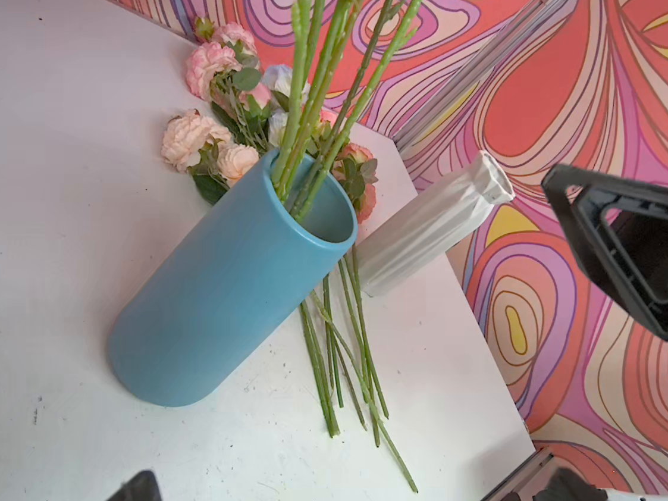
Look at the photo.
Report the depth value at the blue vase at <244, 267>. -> 9.0in
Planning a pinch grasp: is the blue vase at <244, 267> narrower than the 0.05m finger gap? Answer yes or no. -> no
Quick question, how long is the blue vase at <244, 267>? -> 8.6in
